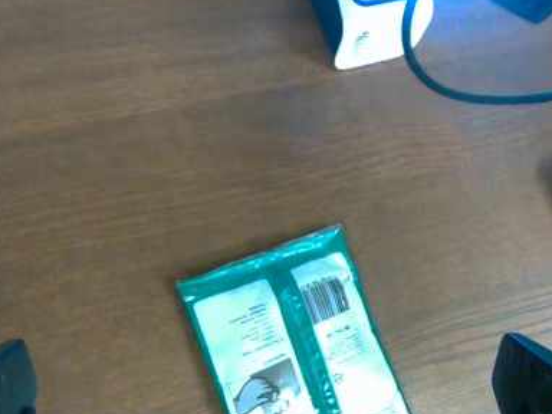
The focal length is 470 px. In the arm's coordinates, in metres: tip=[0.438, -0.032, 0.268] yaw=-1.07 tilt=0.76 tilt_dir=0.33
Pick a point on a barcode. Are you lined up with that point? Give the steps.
Barcode: pixel (325, 295)
Going straight down, the gripper lands at: (207, 343)
Gap right in the picture ≈ 0.090 m
Gap up in the picture ≈ 0.036 m
Picture right, in the arm's axes = (cos(yaw), sin(yaw)) = (cos(-1.07), sin(-1.07)) = (0.480, -0.877)
Picture up, in the arm's axes = (-sin(yaw), cos(yaw)) = (0.877, 0.480)
Move = gap right · picture right + gap up · picture up = 0.090 · (0.480, -0.877) + 0.036 · (0.877, 0.480) = (0.075, -0.062) m
Target = tip + move = (0.438, -0.032) + (0.075, -0.062) = (0.513, -0.094) m
Length of the move = √(0.075² + (-0.062)²) = 0.097 m
Lined up (within 0.02 m)? 0.097 ≥ 0.02, so no
